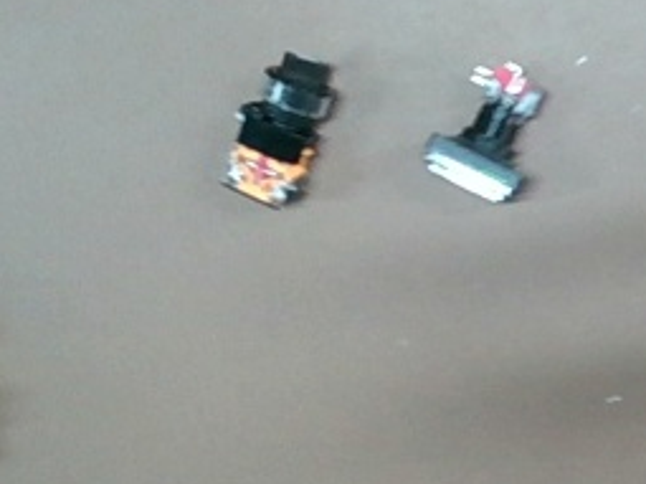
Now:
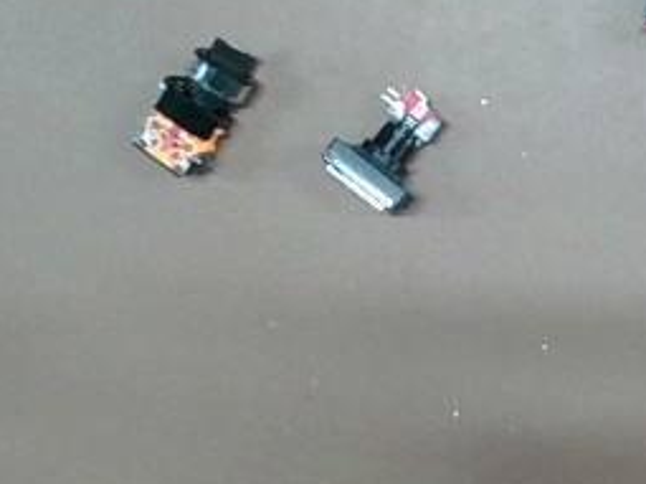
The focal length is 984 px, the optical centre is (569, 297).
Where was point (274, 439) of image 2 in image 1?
[429, 461]
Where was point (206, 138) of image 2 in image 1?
[295, 161]
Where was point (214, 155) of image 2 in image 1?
[307, 178]
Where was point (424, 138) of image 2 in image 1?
[526, 113]
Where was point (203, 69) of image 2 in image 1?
[279, 89]
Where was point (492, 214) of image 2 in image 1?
[614, 179]
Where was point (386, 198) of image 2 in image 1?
[499, 187]
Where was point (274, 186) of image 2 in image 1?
[376, 197]
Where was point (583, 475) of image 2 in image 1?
out of view
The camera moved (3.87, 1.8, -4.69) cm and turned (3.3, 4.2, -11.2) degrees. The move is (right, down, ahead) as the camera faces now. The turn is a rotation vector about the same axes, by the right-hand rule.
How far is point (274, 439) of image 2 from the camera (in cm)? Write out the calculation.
Match in image 1: (429, 461)
Lens distortion: small
Without the rotation = (429, 461) rotated by (-3.3, -4.2, 11.2) degrees = (317, 484)
Parallax in y = 484 - 439 = 45 px
Pixels from centre = 484 - 297 = 187 px
Depth = (focal length * move down - pixels from centre * move ahead) / parallax = (984 * 1.8 - 187 * (-4.69)) / 45 = (1771.2 - (-877.03)) / 45 = 2648.23 / 45 = 58.8 cm
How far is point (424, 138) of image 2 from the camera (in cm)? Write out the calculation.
Match in image 1: (526, 113)
Lens distortion: small
Without the rotation = (526, 113) rotated by (-3.3, -4.2, 11.2) degrees = (486, 158)
Parallax in x = 486 - 424 = 62 px
Pixels from centre = 486 - 569 = -83 px
Depth = (focal length * move right - pixels from centre * move ahead) / parallax = (984 * 3.87 - (-83) * (-4.69)) / 62 = (3808.08 - 389.27) / 62 = 3418.81 / 62 = 55.1 cm
